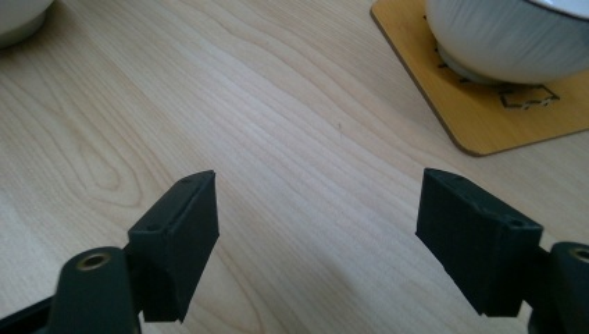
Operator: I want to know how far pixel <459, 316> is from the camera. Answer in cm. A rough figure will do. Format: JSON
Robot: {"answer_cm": 13}
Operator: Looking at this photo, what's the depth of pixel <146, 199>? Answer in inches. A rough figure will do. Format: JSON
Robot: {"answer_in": 5}
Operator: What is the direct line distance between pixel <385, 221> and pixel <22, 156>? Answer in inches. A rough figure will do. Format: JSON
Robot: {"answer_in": 7}
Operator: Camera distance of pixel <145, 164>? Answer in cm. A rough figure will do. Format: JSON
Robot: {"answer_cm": 14}
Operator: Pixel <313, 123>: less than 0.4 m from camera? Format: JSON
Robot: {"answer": true}
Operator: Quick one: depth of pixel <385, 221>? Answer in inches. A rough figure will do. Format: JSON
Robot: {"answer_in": 6}
